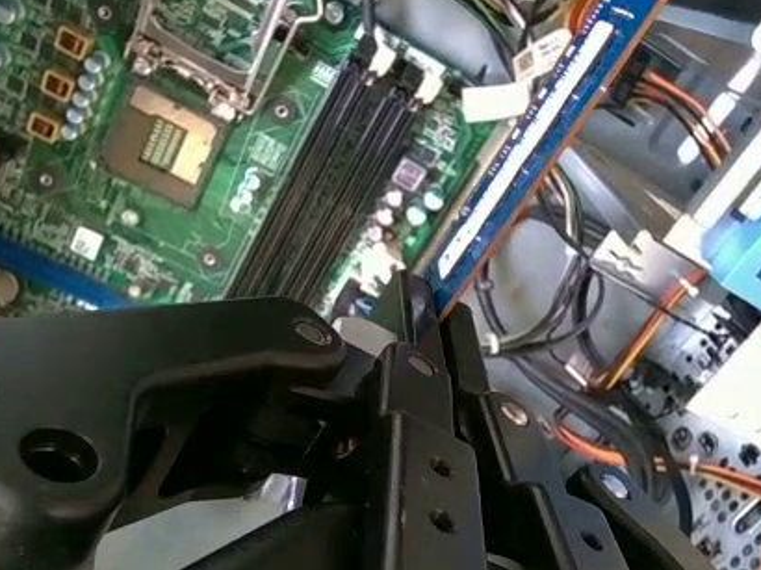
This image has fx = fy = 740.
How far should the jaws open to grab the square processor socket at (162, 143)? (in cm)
4.2 centimetres
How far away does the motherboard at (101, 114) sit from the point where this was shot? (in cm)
30.1 centimetres
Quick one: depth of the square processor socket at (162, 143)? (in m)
0.307 metres
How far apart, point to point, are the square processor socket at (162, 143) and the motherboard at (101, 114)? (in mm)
27 millimetres
